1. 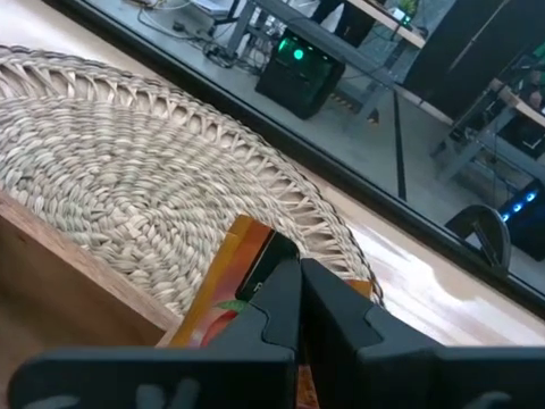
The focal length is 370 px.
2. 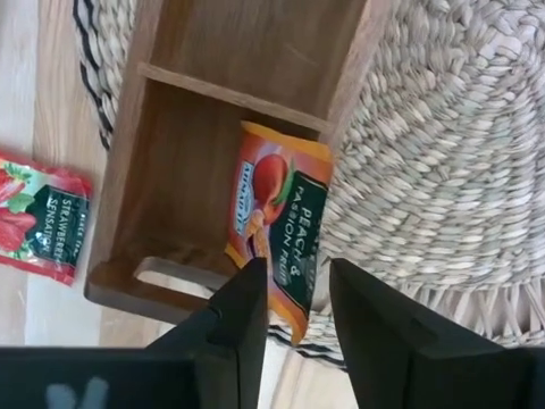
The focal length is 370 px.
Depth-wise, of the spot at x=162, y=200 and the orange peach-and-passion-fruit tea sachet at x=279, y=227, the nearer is the orange peach-and-passion-fruit tea sachet at x=279, y=227.
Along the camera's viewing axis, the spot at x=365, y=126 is 178 millimetres out.
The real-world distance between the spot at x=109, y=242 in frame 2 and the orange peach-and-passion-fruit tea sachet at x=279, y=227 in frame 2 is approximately 65 millimetres.
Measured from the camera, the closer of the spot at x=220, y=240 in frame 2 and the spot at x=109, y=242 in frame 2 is the spot at x=109, y=242 in frame 2.
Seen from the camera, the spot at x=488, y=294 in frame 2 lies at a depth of 206 millimetres.
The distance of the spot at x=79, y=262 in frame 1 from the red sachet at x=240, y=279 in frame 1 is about 58 millimetres.
